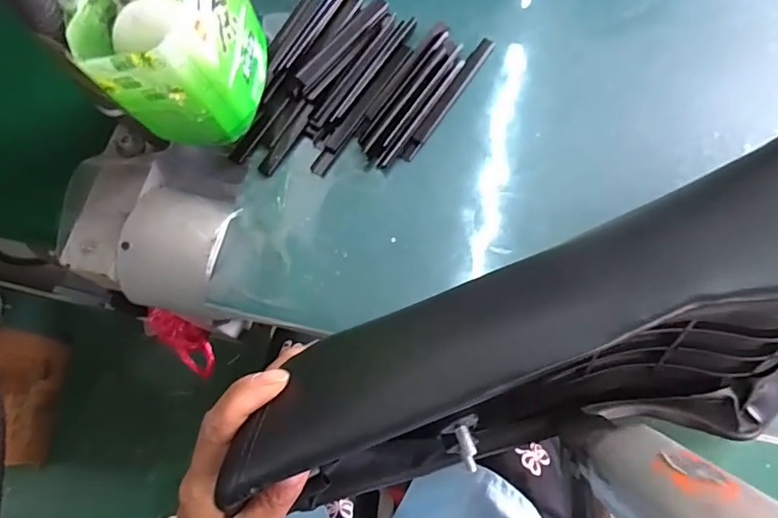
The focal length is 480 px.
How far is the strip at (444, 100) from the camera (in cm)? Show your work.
Edge pixels: (490, 40), (403, 160)
Real size ≈ 11.6 cm
Size in pixels = √((490 - 403)² + (160 - 40)²) = 148 px
Distance = focal length × real size / size in pixels = 480 × 11.6 / 148 = 37.6 cm
